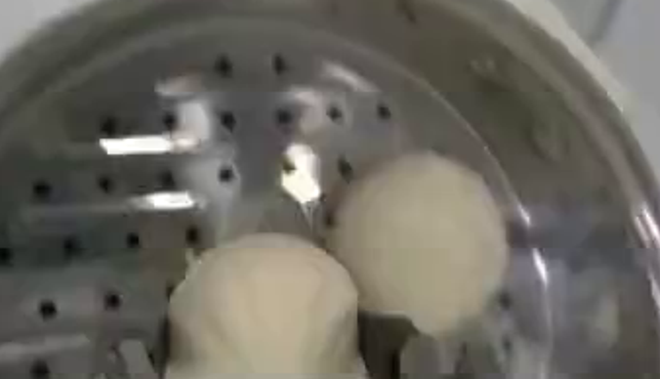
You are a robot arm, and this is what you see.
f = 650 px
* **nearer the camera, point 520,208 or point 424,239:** Point 424,239.
